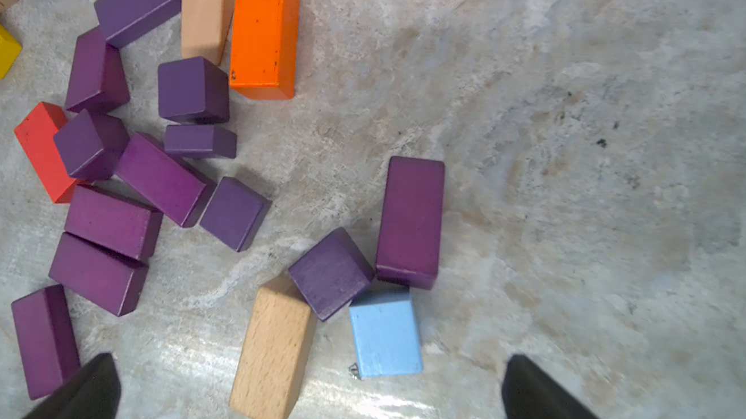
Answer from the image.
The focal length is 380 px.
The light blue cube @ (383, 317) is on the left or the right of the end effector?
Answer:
Right.
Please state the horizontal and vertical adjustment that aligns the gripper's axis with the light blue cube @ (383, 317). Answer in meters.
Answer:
0.031m right, 0.067m down.
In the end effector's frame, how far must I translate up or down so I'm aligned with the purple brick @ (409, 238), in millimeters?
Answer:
40mm down.
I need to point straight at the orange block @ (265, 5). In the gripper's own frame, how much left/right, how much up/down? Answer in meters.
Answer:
0.032m left, 0.063m up.
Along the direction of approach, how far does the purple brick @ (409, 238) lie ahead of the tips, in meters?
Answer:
0.103m.
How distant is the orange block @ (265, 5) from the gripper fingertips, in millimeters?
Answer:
182mm.
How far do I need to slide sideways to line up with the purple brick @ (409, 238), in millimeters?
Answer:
47mm right.
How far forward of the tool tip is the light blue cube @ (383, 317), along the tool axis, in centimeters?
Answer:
7.8cm.
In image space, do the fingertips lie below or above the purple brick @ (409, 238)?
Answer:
Below.
